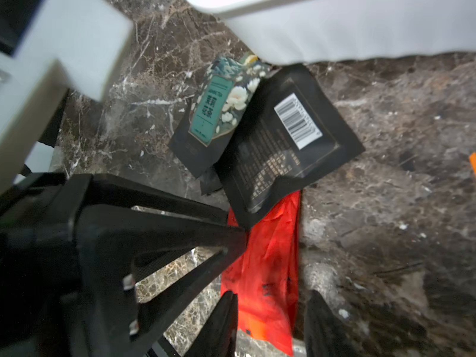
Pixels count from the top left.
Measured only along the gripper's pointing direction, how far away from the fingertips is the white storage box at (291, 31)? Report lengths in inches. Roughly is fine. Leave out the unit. 2
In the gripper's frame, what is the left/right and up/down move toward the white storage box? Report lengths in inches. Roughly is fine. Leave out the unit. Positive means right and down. (0, -4)
